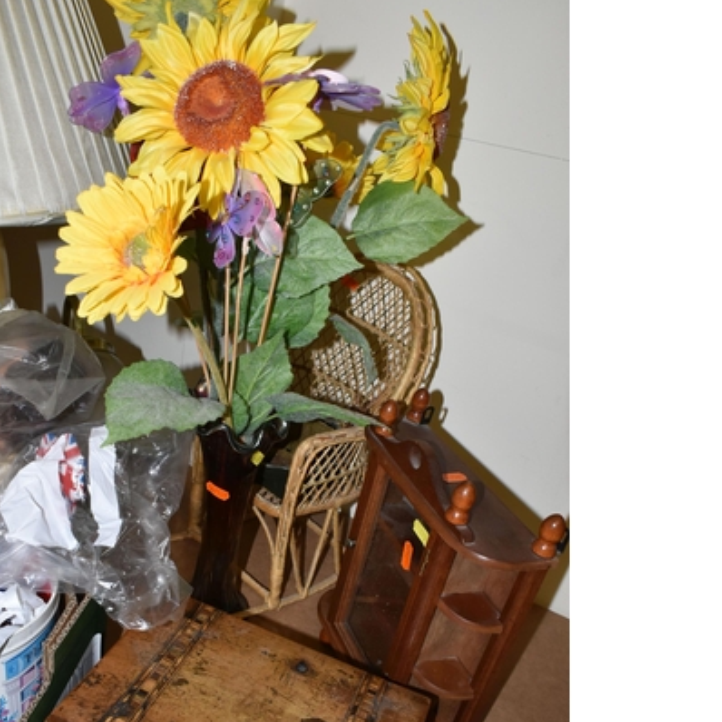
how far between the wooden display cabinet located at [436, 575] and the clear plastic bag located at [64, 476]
Approximately 32.8 centimetres
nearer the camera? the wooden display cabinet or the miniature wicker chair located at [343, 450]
The wooden display cabinet
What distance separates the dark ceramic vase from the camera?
Approximately 98.8 centimetres
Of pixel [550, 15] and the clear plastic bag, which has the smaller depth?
The clear plastic bag
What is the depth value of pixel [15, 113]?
Approximately 69.0 centimetres
